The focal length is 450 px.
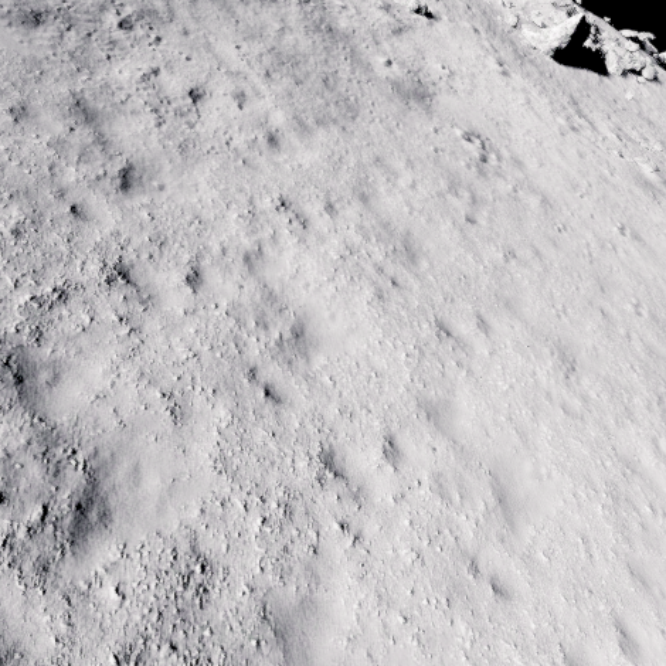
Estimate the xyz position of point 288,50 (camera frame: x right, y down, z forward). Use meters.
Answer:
(-1.44, -8.80, 15.05)

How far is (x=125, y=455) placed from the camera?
16.8 feet

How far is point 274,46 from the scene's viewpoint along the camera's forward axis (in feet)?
48.6

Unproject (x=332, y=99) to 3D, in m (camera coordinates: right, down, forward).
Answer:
(-0.06, -6.79, 14.03)

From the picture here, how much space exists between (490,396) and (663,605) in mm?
4053

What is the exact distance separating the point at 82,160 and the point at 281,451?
5.98m

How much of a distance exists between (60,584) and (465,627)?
15.6ft

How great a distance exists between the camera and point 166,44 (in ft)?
38.3

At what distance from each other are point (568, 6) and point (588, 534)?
131 ft

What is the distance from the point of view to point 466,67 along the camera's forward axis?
22.3 meters

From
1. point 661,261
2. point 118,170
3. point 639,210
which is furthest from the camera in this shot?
point 639,210

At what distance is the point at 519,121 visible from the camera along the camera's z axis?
19.8 metres

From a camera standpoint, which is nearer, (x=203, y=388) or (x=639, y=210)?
(x=203, y=388)

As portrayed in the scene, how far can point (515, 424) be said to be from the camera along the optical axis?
8248 mm

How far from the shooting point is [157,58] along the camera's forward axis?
1107 cm

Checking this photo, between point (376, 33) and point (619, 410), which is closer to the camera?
point (619, 410)

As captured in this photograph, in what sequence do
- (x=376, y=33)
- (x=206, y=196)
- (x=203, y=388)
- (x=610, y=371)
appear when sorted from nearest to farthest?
(x=203, y=388), (x=206, y=196), (x=610, y=371), (x=376, y=33)

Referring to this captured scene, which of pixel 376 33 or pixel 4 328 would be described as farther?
pixel 376 33

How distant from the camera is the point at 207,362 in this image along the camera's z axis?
6.47 metres

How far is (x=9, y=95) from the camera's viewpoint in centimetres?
783

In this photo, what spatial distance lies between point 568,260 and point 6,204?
1295 centimetres

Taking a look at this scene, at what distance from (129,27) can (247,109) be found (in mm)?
3315

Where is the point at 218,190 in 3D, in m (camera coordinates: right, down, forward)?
(-2.26, -2.75, 9.08)
